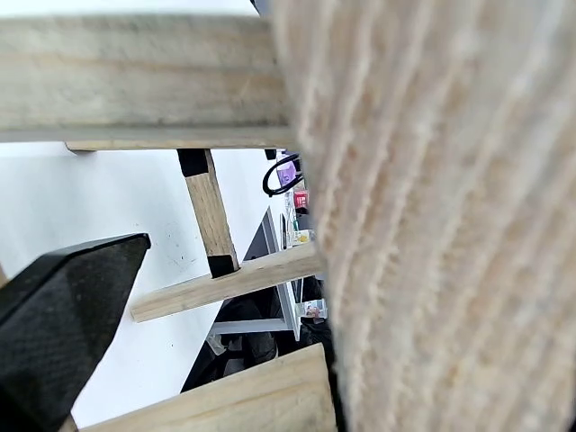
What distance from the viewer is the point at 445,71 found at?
33 millimetres

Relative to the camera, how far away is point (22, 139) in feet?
0.146

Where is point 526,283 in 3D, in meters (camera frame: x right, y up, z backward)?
(0.030, -0.007, -0.035)

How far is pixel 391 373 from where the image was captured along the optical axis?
41 millimetres

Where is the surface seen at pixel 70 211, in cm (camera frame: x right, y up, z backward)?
(-17.7, 1.6, -22.0)

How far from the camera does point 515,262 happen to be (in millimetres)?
35

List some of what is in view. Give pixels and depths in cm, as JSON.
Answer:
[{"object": "board", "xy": [432, 226], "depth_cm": 3.6}, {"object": "crossbar", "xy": [226, 283], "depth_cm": 20.8}]

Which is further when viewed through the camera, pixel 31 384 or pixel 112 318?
pixel 112 318

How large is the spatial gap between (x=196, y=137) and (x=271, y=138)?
0.044 ft

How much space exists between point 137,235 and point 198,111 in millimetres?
62

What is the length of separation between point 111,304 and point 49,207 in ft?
0.628

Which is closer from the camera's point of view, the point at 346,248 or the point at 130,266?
the point at 346,248

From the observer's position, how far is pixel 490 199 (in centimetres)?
3.4

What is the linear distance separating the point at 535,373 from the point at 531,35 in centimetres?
4.7

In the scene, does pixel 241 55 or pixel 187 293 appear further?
pixel 187 293

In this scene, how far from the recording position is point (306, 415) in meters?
0.049

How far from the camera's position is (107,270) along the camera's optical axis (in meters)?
0.070

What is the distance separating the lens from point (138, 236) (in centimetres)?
9.1
